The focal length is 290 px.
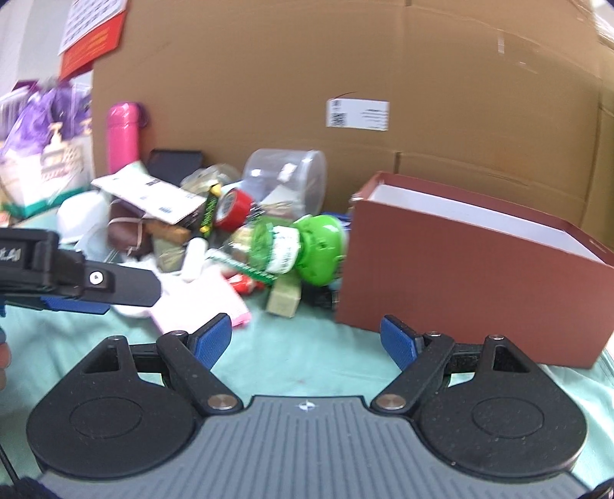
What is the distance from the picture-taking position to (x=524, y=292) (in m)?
0.170

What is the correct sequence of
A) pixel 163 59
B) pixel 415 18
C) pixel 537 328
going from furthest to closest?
pixel 163 59 → pixel 415 18 → pixel 537 328

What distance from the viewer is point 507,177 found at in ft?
1.070

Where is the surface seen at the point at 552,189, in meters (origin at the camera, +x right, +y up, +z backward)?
(0.366, 0.093, -0.308)

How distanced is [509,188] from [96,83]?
0.842 meters

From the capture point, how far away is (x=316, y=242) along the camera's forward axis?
23.5 centimetres

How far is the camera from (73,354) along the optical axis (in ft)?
0.498

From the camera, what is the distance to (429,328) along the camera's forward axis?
21.2 centimetres

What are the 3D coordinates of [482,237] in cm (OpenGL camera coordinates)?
(11.7, 0.9, -16.9)

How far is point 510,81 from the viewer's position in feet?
0.874

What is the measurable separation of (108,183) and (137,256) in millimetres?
93

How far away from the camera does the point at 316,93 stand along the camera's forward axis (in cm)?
35.4

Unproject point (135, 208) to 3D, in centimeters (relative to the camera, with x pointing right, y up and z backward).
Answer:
(-19.7, 4.9, -28.0)

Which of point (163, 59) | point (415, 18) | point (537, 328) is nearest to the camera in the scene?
point (537, 328)

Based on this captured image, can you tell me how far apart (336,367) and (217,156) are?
1.243 feet

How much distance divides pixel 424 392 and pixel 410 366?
11mm

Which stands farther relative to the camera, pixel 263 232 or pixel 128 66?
pixel 128 66

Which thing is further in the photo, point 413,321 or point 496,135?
point 496,135

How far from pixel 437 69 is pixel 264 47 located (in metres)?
0.247

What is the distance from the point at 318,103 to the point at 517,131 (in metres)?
0.288

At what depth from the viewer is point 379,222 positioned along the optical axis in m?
0.193

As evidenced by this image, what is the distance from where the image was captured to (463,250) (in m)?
0.177
